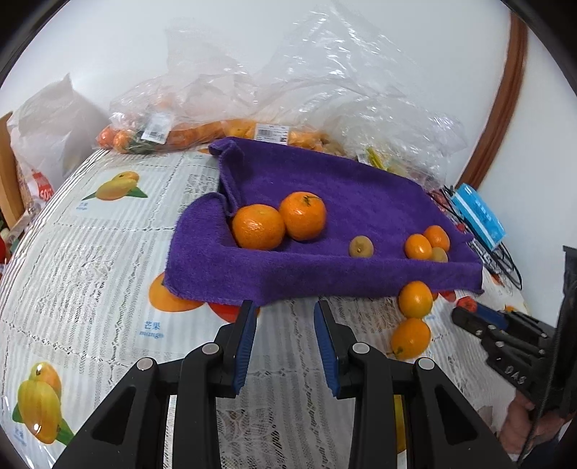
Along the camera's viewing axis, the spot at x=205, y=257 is 0.13 metres out.
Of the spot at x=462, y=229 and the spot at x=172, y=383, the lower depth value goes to the spot at x=172, y=383.
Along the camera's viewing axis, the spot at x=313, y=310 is 0.16 metres out.
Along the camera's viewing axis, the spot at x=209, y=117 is 0.23 metres out.
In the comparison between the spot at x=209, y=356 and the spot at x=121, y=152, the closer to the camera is the spot at x=209, y=356.
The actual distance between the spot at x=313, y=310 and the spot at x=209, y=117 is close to 0.25 metres.
